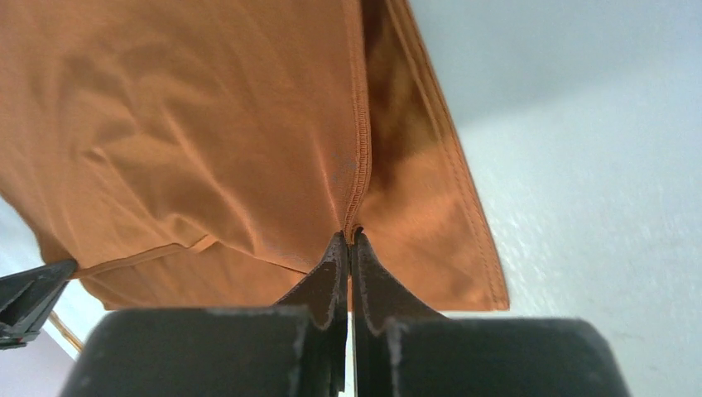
Which sits further from the lens, the spot at pixel (x=32, y=60) or the spot at pixel (x=569, y=126)? Answer: The spot at pixel (x=32, y=60)
How far is the spot at pixel (x=505, y=71) from where the picture was taken, in inches? Answer: 5.1 in
Is the spot at pixel (x=143, y=100) or the spot at pixel (x=136, y=175) the nearer one? Answer: The spot at pixel (x=143, y=100)
I want to know how far the spot at pixel (x=32, y=60) is from the spot at pixel (x=143, y=100). Give it in inches. Answer: 4.2 in
Between the spot at pixel (x=569, y=126) and the spot at pixel (x=526, y=51), how far is it, in inches? Answer: 1.2 in
